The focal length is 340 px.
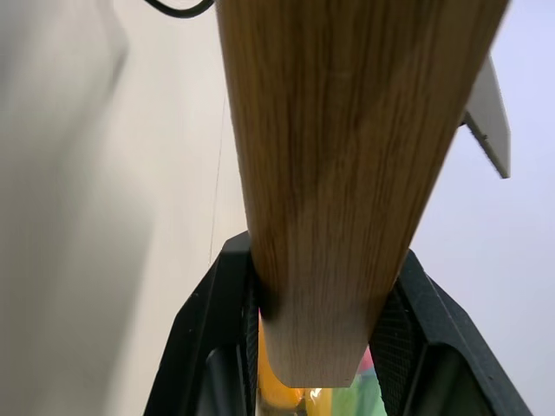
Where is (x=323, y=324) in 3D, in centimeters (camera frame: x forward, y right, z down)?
(7.8, 1.2, 2.7)

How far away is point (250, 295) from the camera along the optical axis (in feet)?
0.223

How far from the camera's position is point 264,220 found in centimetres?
5.9

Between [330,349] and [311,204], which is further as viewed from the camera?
[330,349]

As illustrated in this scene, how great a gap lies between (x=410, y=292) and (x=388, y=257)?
0.010 metres

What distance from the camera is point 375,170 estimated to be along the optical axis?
5.2 cm

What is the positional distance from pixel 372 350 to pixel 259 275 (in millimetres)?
38

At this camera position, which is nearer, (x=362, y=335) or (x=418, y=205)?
(x=418, y=205)

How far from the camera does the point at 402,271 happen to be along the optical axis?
71mm

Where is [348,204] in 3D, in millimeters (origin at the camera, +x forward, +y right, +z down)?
(55, 12, -1)

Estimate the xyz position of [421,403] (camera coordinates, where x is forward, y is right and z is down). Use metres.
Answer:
(0.063, 0.027, 0.036)

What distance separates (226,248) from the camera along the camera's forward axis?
0.263 feet

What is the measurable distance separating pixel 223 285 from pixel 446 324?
41 millimetres

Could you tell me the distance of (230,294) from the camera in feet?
0.213

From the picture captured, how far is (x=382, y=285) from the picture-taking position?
65 mm

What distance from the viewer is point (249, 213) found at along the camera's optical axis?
0.061 meters

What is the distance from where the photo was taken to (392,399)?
0.229 feet
